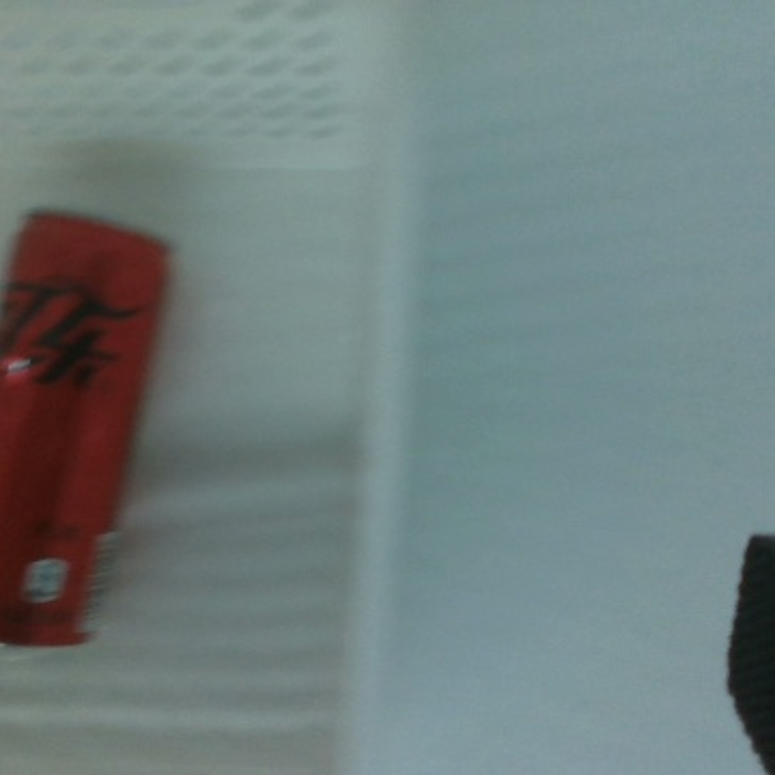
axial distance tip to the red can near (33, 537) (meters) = 0.165
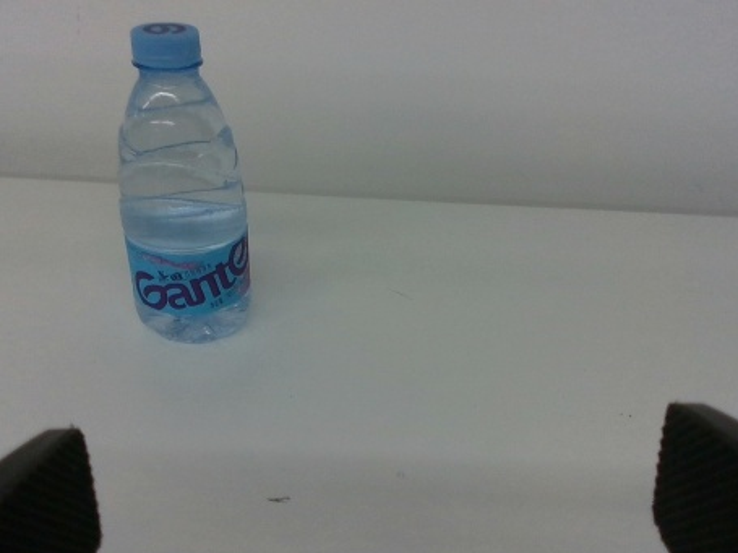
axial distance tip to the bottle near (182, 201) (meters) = 0.260
